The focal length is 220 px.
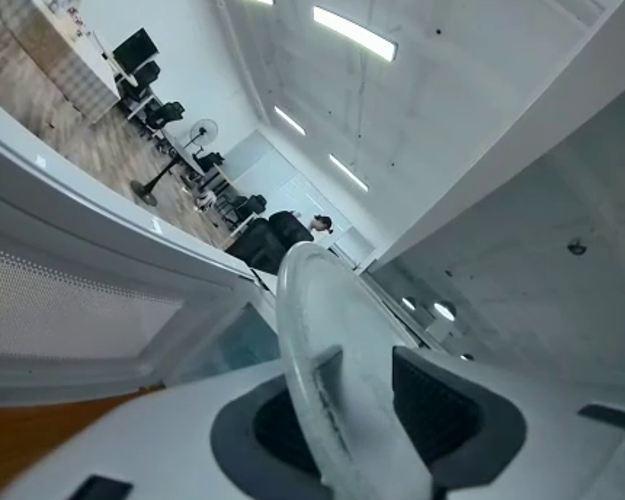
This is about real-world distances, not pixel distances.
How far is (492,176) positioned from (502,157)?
157 mm

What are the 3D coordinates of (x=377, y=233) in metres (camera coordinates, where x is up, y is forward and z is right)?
(0.378, 4.789, 1.450)

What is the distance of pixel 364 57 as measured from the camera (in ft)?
6.69

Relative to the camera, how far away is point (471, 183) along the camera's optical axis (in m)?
1.10

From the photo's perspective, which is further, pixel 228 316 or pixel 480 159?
pixel 480 159

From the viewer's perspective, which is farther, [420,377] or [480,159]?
[480,159]

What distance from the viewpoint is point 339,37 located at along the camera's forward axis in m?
2.03

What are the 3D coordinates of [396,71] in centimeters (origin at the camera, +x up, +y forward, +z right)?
(199.7, 188.9, 83.5)

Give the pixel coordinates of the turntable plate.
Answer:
(317, 305)

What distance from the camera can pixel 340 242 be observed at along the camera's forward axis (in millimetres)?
4974

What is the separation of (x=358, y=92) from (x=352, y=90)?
0.397ft

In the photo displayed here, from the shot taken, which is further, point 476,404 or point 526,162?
point 526,162

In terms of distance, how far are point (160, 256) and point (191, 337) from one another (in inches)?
6.45

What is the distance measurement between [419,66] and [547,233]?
7.288ft

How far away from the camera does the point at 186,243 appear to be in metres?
0.18

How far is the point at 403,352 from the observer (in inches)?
3.29

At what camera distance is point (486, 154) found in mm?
871

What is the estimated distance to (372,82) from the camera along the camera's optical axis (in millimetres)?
2245
